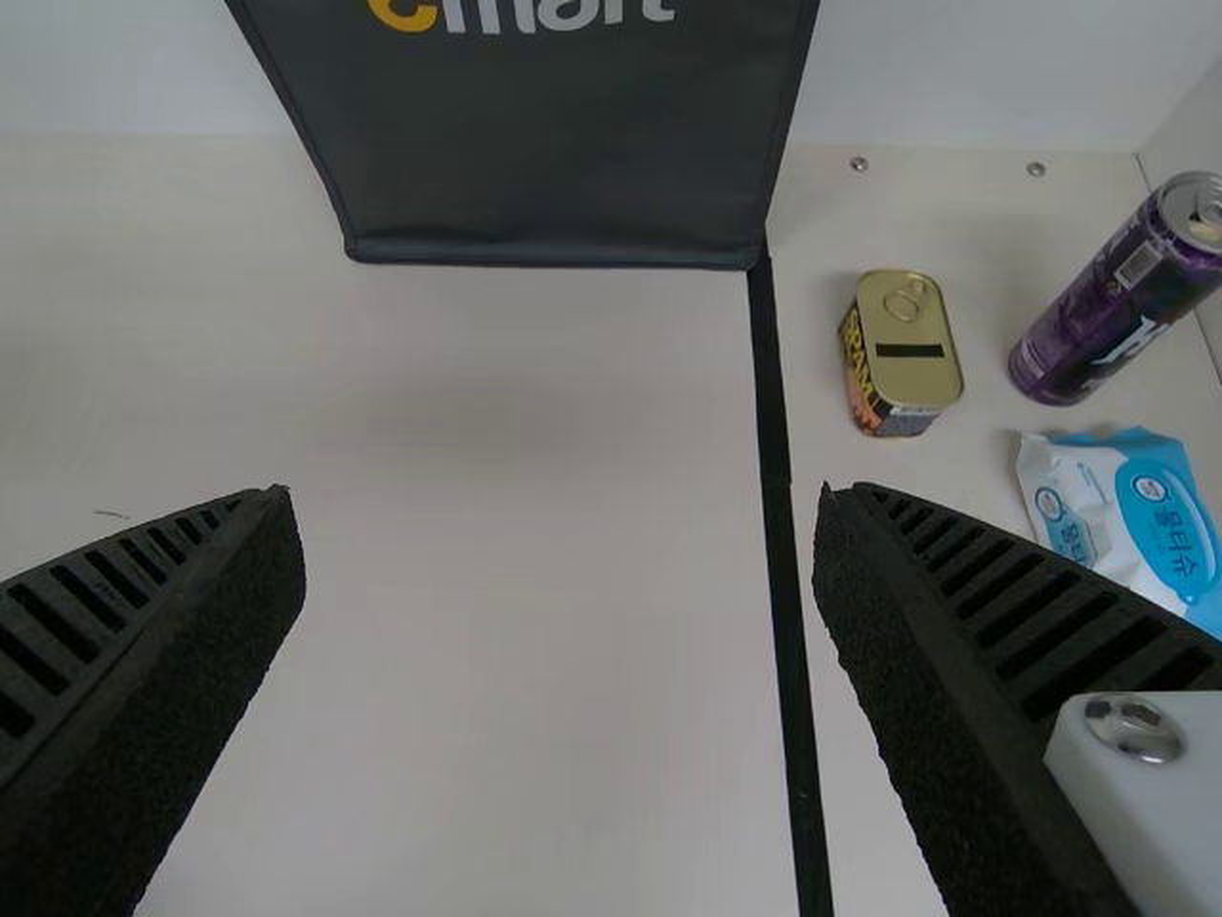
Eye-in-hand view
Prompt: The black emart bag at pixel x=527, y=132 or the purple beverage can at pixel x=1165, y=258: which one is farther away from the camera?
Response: The black emart bag.

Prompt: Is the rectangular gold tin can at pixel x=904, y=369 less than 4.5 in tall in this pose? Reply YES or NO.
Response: YES.

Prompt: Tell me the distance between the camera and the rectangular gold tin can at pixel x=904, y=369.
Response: About 17.9 in.

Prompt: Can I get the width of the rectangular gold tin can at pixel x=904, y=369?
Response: About 2.5 in.

